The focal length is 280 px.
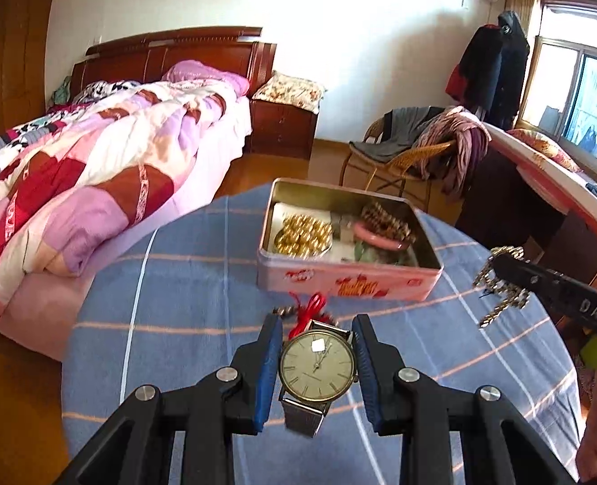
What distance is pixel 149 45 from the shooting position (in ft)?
5.524

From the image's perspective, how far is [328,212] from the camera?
39.7 centimetres

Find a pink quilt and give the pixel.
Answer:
(79, 180)

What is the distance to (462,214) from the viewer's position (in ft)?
5.278

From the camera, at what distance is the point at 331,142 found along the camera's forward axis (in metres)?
2.497

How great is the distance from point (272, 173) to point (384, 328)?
178.7cm

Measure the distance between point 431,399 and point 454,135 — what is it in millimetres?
1219

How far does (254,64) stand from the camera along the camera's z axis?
1.843 meters

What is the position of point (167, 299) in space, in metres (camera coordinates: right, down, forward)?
(-0.128, 0.054, 0.243)

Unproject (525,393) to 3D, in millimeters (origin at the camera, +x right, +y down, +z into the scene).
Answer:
(238, 159, 183)

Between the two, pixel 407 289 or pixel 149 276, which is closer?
pixel 149 276

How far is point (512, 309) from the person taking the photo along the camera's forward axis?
284 millimetres

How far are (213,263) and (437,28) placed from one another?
284.3 cm

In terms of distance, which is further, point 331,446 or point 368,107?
point 368,107

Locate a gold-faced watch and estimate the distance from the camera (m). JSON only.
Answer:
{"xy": [317, 368], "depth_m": 0.099}

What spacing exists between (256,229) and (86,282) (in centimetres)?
38.1

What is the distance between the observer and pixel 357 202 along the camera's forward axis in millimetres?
385

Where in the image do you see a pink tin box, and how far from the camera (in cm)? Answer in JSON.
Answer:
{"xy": [348, 281], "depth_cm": 27.1}

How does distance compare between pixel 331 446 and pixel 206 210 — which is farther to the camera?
pixel 206 210

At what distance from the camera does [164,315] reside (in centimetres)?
22.9
